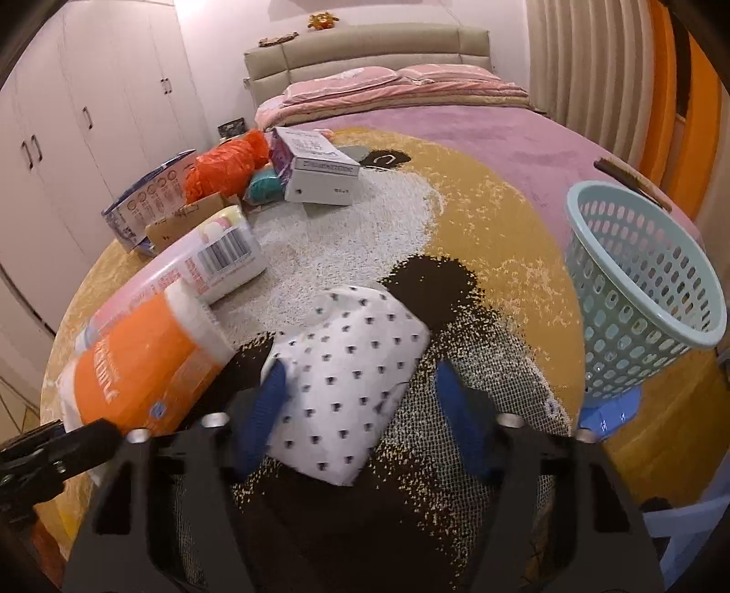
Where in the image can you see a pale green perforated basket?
[639,283]

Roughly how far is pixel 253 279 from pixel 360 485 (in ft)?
0.480

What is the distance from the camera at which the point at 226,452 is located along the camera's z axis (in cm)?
6.4

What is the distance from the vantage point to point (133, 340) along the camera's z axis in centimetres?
9.8

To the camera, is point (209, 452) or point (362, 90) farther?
point (362, 90)

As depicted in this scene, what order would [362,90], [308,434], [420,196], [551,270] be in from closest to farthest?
[308,434] < [551,270] < [420,196] < [362,90]

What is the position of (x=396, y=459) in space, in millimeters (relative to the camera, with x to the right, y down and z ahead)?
(13, 69, 104)

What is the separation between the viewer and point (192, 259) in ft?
0.483

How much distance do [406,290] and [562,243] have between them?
1.492 feet

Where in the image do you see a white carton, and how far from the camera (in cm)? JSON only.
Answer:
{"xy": [320, 169], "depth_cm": 19.9}

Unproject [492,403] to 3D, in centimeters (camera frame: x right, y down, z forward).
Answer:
(4.5, 3.8, 8.8)

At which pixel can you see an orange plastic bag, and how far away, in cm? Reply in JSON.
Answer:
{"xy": [224, 169], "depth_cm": 22.1}

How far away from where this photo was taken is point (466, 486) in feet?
0.297

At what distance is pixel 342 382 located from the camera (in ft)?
0.369

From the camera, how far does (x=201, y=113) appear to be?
166.1 cm

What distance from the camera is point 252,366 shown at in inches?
5.59

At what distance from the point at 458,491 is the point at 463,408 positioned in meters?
0.041

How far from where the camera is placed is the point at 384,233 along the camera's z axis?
7.66 inches

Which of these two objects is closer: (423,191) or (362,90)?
(423,191)

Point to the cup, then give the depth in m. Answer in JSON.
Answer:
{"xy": [137, 365], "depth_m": 0.094}

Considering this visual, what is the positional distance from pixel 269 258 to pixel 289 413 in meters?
0.124
